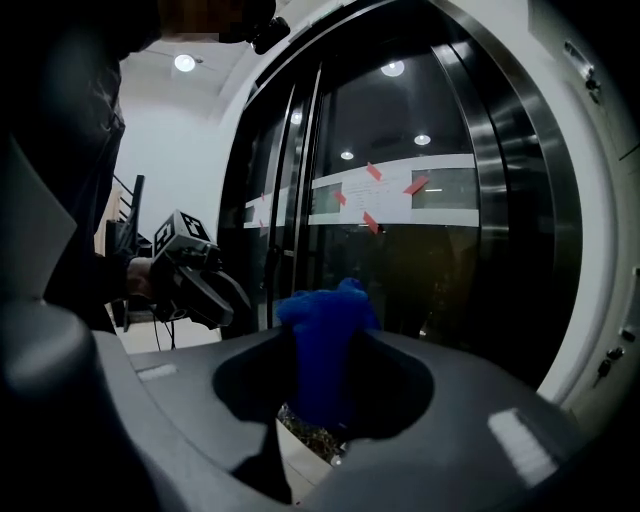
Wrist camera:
Input: please estimate depth for the bunched blue cloth located at (325, 315)
[A] 4.0 cm [B] 34.3 cm [C] 8.2 cm [D] 16.8 cm
Output: C
Input: distance the bunched blue cloth located at (325, 315) and the point at (292, 120)
[A] 114.8 cm [B] 76.1 cm [C] 261.5 cm [D] 173.3 cm
Output: A
Input: ok so the point at (292, 120) and the point at (378, 347), which one is further away from the camera in this shot
[A] the point at (378, 347) [B] the point at (292, 120)
Output: B
Input: Please tell me whether the point at (218, 168) or the point at (379, 160) is farther from the camera.
[A] the point at (218, 168) [B] the point at (379, 160)
Output: A
Input: Less than 30 cm between the lens and the point at (282, 165)?
[A] Yes [B] No
Output: B
Input: What's the camera depth reading for the point at (448, 157)?
[A] 48.1 cm [B] 34.3 cm [C] 67.5 cm
Output: B
Input: Does the point at (354, 273) lie beyond 42 cm of the camera?
[A] Yes [B] No
Output: A
